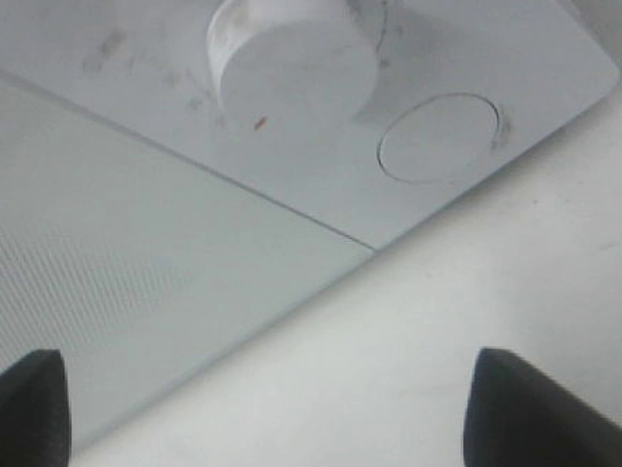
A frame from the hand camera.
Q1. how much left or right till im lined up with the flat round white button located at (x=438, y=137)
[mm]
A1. 53 mm to the right, roughly.

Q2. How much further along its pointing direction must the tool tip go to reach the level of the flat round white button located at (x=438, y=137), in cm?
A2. 9.5 cm ahead.

